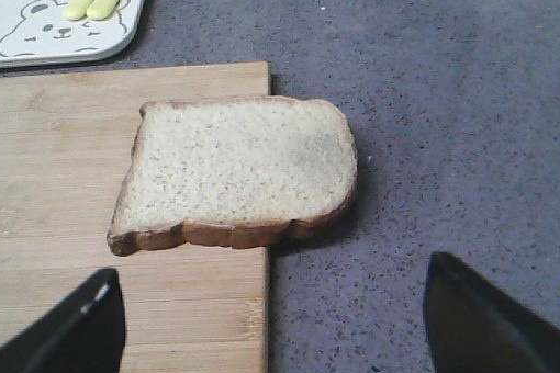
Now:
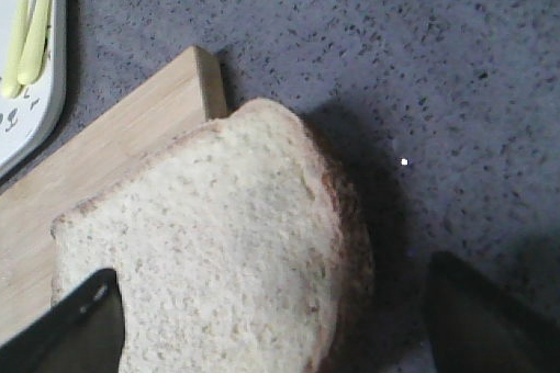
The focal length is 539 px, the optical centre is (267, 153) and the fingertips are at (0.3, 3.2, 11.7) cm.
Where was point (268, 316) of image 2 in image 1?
[305, 188]
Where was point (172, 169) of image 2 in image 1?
[255, 110]
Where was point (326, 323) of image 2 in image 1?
[338, 197]
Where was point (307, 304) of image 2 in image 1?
[329, 189]
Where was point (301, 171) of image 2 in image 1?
[339, 138]
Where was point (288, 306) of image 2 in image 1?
[318, 187]
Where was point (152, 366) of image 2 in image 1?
[218, 191]
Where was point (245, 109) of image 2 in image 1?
[314, 101]
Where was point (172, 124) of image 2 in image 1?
[241, 93]
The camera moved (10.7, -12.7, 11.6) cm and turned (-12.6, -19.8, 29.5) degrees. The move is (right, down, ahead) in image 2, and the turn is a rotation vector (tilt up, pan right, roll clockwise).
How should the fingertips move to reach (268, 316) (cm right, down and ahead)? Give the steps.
Match in image 1: (305, 188)
Lens distortion: small
Without the rotation = (305, 188) rotated by (12.6, 19.8, -29.5) degrees = (481, -6)
Parallax in y = -6 − 316 = -322 px
Pixels from centre = -6 − 153 = -159 px
Depth = (focal length × move down − pixels from centre × move ahead) ÷ parallax = (539 × (-12.7) − (-159) × 11.6) ÷ (-322) = (-6845.3 − (-1844.4)) ÷ (-322) = -5000.9 ÷ (-322) = 15.5 cm
Right of the camera = (x − centre x) × depth ÷ focal length = (268 − 267) × 15.5 ÷ 539 = 0.0 cm
Down from the camera = (y − centre y) × depth ÷ focal length = (316 − 153) × 15.5 ÷ 539 = 4.7 cm
From the fingertips = (right, down, depth) − fingertips = (0.0, 4.7, 15.5) − (0.3, 3.2, 11.7) = (-0.3, 1.5, 3.8) cm
Between the fingers? no
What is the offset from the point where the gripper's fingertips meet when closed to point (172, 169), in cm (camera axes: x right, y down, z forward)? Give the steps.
Match in image 1: (255, 110)
Lens distortion: small
Without the rotation = (255, 110) rotated by (12.6, 19.8, -29.5) degrees = (389, -51)
Parallax in y = -51 − 169 = -220 px
Pixels from centre = -51 − 153 = -204 px
Depth = (focal length × move down − pixels from centre × move ahead) ÷ parallax = (539 × (-12.7) − (-204) × 11.6) ÷ (-220) = (-6845.3 − (-2366.4)) ÷ (-220) = -4478.9 ÷ (-220) = 20.4 cm
Right of the camera = (x − centre x) × depth ÷ focal length = (172 − 267) × 20.4 ÷ 539 = -3.6 cm
Down from the camera = (y − centre y) × depth ÷ focal length = (169 − 153) × 20.4 ÷ 539 = 0.6 cm
From the fingertips = (right, down, depth) − fingertips = (-3.6, 0.6, 20.4) − (0.3, 3.2, 11.7) = (-3.9, -2.6, 8.7) cm
Between the fingers? no
